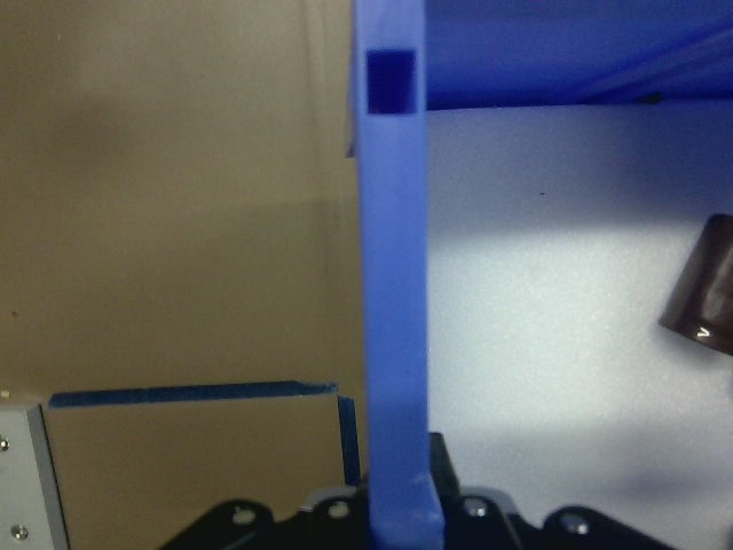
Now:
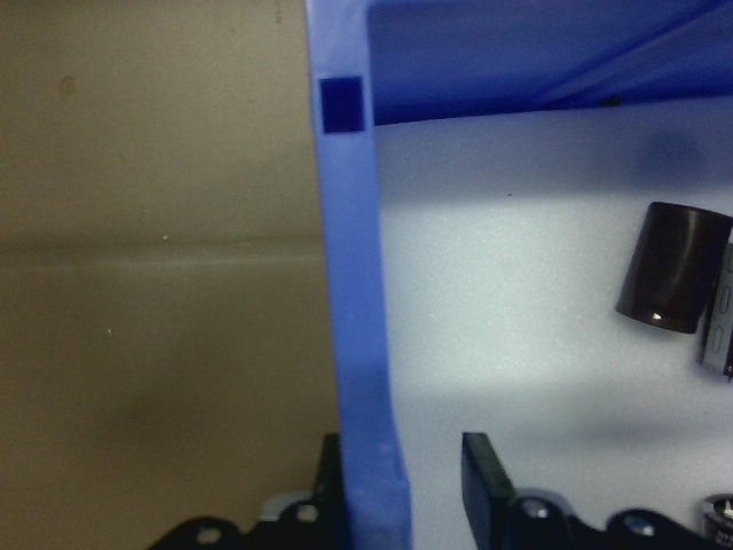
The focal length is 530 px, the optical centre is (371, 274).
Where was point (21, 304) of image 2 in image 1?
out of view
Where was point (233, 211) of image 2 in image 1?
out of view
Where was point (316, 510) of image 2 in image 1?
on the gripper
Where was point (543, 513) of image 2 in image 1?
on the gripper
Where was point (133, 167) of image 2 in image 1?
out of view
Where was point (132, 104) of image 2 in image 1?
out of view
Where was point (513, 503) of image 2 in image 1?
on the gripper
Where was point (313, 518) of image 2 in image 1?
on the gripper
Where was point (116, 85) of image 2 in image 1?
out of view
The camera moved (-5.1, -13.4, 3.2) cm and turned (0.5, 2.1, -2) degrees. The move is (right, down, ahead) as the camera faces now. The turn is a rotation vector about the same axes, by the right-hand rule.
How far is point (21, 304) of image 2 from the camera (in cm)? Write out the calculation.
Match in image 1: out of view, so can't triangulate
Depth: about 22.6 cm
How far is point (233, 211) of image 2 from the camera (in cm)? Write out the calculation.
Match in image 1: out of view, so can't triangulate
Depth: about 22.9 cm
